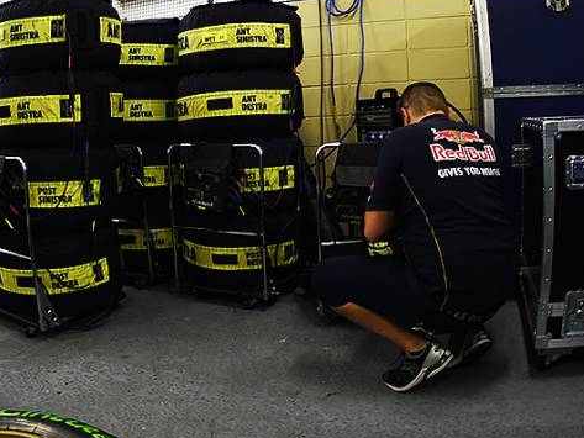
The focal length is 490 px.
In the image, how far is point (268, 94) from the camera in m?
2.83

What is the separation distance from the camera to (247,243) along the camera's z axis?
9.53 feet

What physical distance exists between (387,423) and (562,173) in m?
1.13

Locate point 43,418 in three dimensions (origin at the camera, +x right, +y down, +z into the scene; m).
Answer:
(-0.56, 0.45, 1.15)

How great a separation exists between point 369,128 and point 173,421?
100.0 inches

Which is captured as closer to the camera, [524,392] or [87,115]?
[524,392]

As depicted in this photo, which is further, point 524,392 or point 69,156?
point 69,156

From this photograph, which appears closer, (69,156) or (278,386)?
(278,386)

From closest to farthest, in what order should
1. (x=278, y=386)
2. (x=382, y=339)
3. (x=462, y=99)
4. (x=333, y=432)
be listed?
(x=333, y=432) < (x=278, y=386) < (x=382, y=339) < (x=462, y=99)

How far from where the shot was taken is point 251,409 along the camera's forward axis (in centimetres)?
187

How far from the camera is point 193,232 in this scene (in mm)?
3009

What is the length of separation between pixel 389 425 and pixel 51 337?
69.5 inches

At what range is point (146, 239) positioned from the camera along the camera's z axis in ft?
11.1

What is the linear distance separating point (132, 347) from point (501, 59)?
2543mm

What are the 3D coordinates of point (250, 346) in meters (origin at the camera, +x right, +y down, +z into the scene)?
(-0.20, 0.60, 2.39)

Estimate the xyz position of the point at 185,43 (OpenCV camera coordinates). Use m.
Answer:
(-0.64, -1.07, 2.95)

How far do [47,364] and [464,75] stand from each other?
11.9 feet

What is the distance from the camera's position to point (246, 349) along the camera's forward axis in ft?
7.73

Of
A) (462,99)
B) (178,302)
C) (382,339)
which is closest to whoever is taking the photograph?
(382,339)

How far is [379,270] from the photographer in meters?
2.01

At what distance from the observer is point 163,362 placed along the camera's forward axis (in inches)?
89.3

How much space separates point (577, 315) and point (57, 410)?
6.75 feet

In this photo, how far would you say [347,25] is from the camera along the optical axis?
13.8 feet
